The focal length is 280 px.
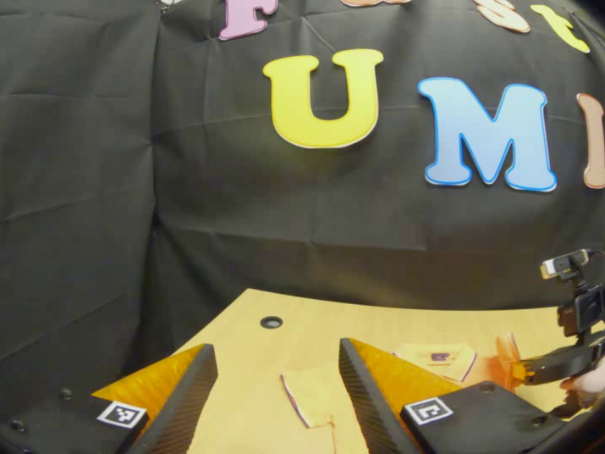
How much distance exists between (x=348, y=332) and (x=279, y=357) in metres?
0.188

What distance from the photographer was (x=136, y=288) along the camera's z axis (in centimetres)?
88.5

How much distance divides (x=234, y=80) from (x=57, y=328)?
3.631 feet

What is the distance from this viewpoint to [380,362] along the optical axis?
11.5 centimetres

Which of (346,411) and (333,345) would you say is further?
(333,345)

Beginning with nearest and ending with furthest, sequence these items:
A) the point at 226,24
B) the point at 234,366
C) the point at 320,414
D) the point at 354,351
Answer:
1. the point at 354,351
2. the point at 320,414
3. the point at 234,366
4. the point at 226,24

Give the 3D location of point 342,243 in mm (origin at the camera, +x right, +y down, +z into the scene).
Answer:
(110, 52, 740)

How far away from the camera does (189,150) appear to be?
0.843m

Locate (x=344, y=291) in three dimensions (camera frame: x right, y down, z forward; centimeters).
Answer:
(12.7, 21.5, 76.9)

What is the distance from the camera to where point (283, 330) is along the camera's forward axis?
63.9 centimetres

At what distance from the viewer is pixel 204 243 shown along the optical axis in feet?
2.900

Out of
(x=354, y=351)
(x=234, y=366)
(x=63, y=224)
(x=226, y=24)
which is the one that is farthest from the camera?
(x=226, y=24)

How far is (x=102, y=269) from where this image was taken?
2.430 feet

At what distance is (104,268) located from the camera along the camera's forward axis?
0.747m

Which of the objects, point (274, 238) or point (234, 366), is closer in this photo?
point (234, 366)

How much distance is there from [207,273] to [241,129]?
56.6cm

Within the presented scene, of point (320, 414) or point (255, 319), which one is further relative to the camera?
point (255, 319)

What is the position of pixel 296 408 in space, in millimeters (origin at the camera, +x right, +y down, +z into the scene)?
(-1, 367, 381)

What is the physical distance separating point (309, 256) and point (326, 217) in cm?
13.9

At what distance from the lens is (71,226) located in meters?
0.624

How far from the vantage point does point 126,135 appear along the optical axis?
0.798m

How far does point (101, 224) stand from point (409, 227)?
3.164ft

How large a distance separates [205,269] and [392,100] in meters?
0.854
